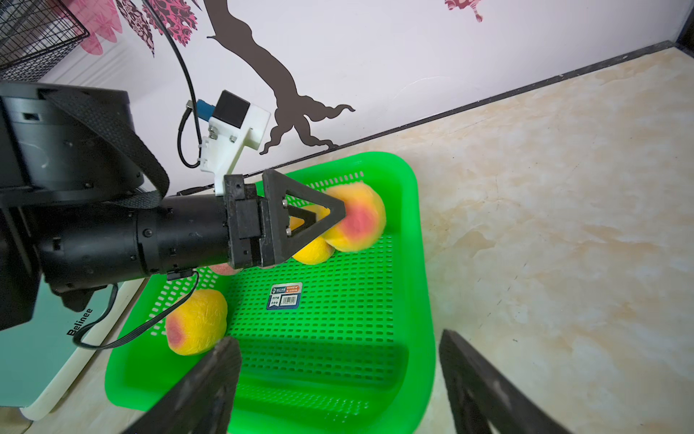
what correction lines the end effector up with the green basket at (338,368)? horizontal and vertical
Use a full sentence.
The gripper is lined up with the green basket once it moves 0.2 centimeters to the left and 18.2 centimeters down.
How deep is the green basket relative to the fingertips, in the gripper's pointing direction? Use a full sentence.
Looking down the gripper's axis, the fingertips are behind the green basket by 10.8 centimeters.
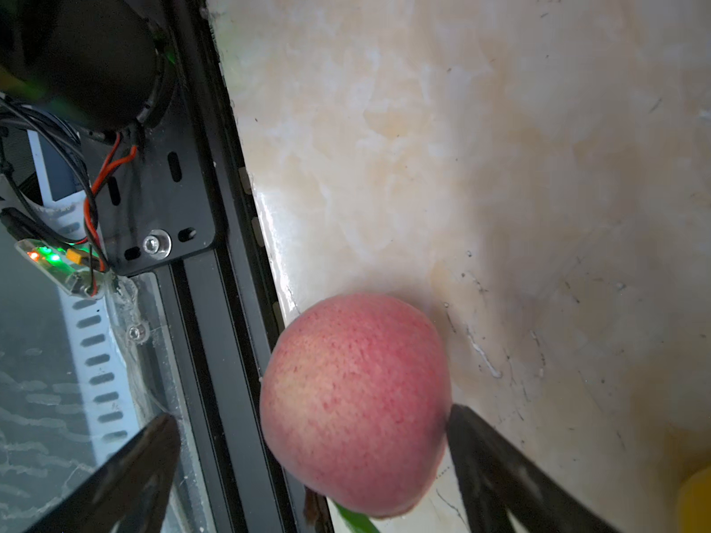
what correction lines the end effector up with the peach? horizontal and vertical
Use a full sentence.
The gripper is lined up with the peach once it moves 1.2 centimeters to the right and 1.3 centimeters up.
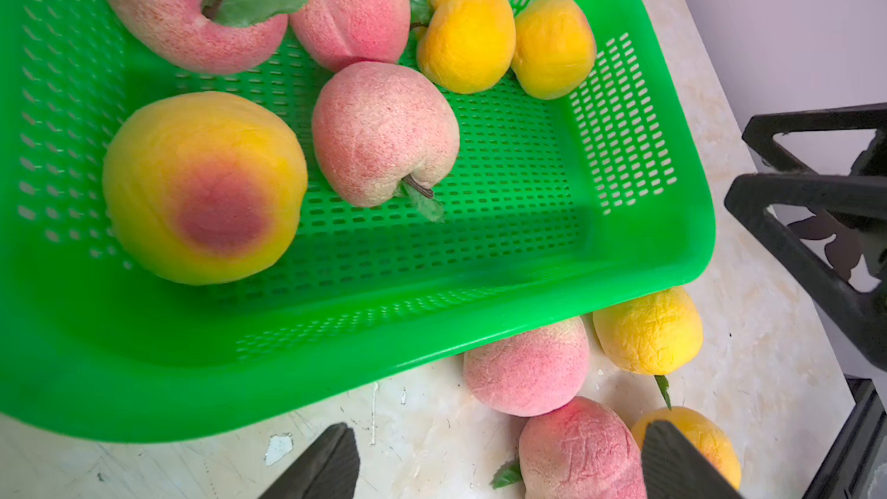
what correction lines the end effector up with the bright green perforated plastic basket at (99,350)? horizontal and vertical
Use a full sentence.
The gripper is lined up with the bright green perforated plastic basket once it moves 11.0 centimeters to the left and 0.9 centimeters up.
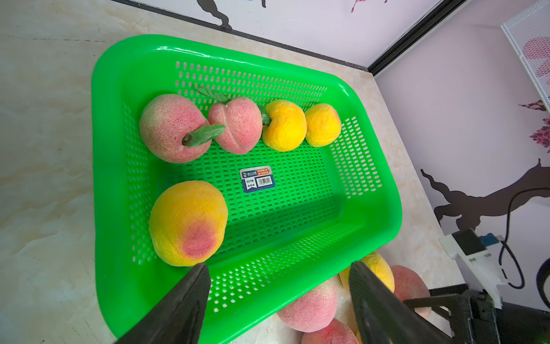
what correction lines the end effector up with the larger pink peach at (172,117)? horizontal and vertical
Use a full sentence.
The gripper is lined up with the larger pink peach at (172,117) once it moves 10.4 centimeters to the left and 4.1 centimeters up.
